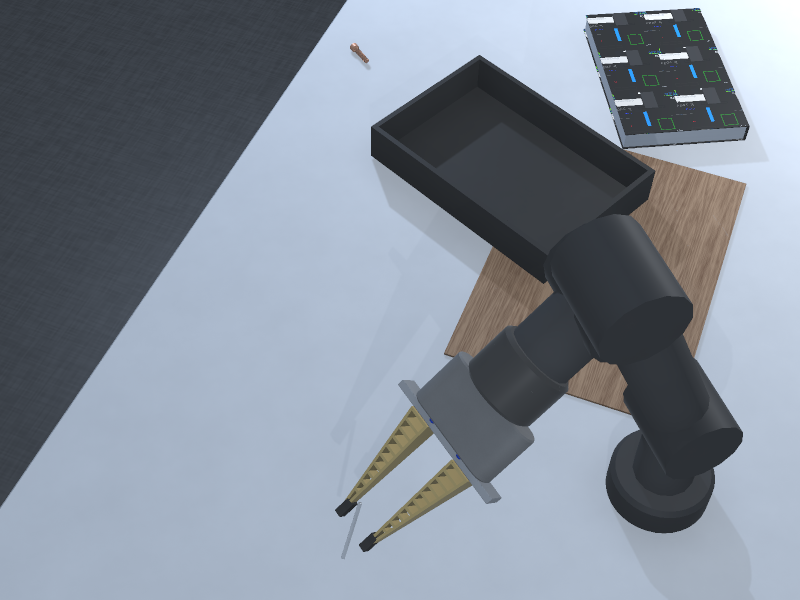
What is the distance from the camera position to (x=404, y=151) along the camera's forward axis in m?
1.32

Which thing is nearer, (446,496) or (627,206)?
(446,496)

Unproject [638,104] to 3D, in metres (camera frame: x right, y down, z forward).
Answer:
(0.266, -0.218, 1.404)

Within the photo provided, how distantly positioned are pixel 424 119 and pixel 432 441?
16.27 inches

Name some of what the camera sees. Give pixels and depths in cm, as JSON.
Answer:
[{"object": "tray", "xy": [508, 162], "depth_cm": 136.6}]

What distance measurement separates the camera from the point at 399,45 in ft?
4.89

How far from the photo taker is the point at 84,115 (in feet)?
7.97

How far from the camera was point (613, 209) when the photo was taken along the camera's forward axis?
128.4cm

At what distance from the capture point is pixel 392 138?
4.357ft

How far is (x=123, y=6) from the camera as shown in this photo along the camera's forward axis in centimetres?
263.7

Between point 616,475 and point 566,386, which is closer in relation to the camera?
point 566,386

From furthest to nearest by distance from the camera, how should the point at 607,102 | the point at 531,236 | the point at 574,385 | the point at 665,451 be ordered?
the point at 607,102
the point at 531,236
the point at 574,385
the point at 665,451

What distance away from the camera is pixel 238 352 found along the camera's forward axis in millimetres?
1207

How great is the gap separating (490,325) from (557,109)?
0.910ft

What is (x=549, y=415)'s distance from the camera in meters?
1.17

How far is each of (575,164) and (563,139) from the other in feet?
0.11

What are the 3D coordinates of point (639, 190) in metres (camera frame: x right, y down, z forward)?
(0.248, -0.113, 1.306)

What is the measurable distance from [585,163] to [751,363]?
295 mm
